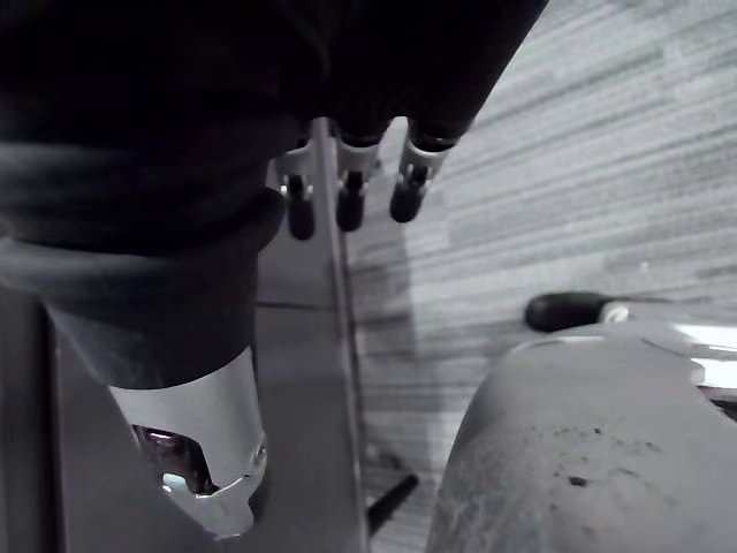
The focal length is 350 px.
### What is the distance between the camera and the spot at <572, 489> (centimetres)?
The spot at <572, 489> sits about 8.3 cm away.

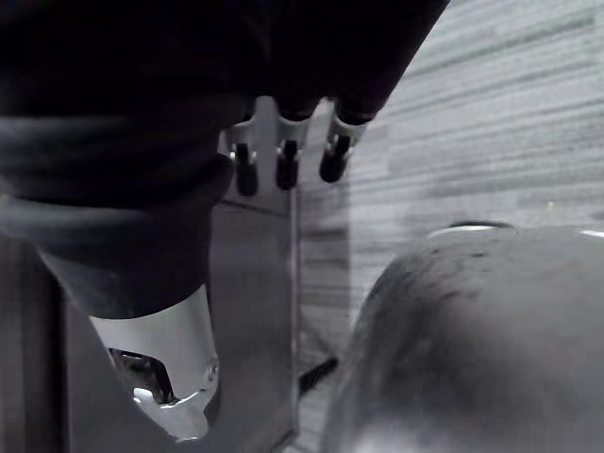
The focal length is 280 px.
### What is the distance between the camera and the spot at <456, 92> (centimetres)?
The spot at <456, 92> sits about 52.5 cm away.

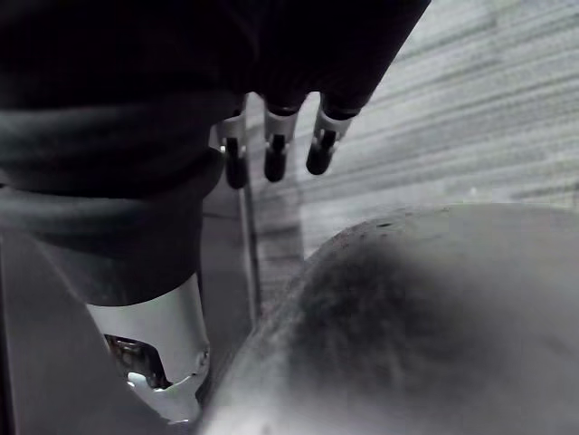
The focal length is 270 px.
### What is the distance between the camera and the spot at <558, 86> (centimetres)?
The spot at <558, 86> sits about 42.2 cm away.

